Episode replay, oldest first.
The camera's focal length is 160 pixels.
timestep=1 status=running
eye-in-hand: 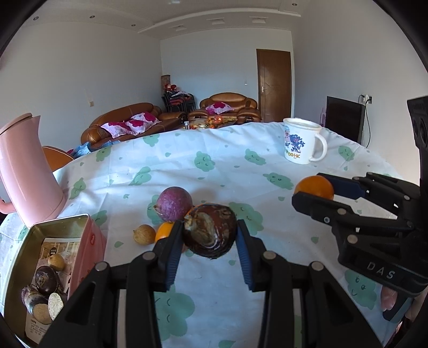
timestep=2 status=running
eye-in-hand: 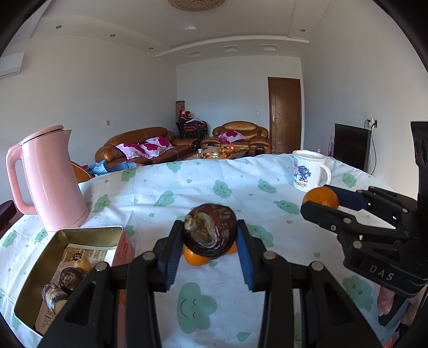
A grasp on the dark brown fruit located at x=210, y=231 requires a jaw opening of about 0.04 metres.
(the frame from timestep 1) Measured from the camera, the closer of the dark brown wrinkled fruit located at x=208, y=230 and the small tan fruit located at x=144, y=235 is the dark brown wrinkled fruit.
